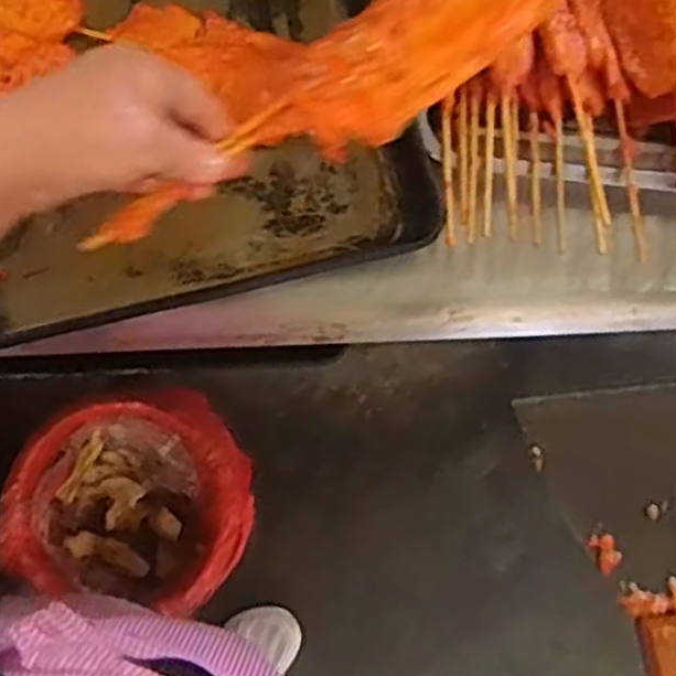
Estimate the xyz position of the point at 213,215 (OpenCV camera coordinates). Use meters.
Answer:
(-0.090, -0.088, 0.567)

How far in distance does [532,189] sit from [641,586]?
0.874 ft

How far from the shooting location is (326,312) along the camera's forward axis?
0.583 meters

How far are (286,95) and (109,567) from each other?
82.3 centimetres

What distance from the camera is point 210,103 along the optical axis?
0.374 metres

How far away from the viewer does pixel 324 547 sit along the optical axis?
1.295 metres

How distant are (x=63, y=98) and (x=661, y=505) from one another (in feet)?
1.024

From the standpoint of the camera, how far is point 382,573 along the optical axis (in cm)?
129.8

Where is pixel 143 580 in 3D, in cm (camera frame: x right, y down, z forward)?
(-25.1, 30.1, 104.9)

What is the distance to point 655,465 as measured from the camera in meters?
0.398

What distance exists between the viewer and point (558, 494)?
1.283ft

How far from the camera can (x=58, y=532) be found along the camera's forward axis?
1.024m

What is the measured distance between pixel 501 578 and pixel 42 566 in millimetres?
678

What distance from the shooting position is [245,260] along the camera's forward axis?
566mm

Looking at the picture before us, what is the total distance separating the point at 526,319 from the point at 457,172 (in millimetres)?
121

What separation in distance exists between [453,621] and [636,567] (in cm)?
95.6

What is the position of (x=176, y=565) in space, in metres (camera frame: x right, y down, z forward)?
(-0.211, 0.284, 1.060)

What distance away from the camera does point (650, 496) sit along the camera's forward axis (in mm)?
394
